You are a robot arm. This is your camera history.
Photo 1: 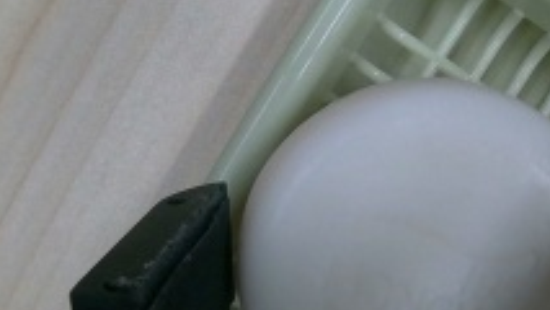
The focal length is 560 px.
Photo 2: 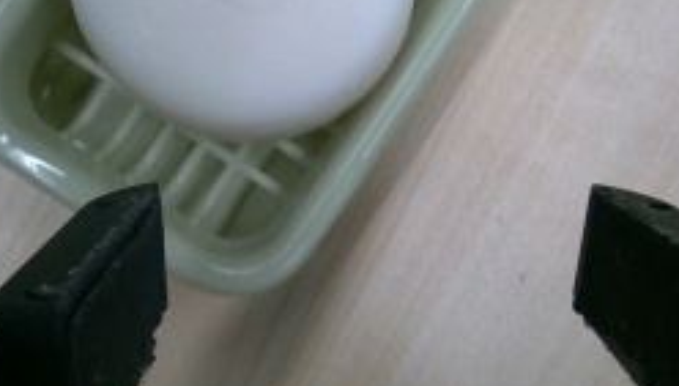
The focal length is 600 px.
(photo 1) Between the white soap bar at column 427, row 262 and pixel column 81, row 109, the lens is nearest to the white soap bar at column 427, row 262.
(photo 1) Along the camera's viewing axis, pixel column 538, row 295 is three inches out.
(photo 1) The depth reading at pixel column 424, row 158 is three inches.
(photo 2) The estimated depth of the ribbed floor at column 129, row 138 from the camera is five inches.
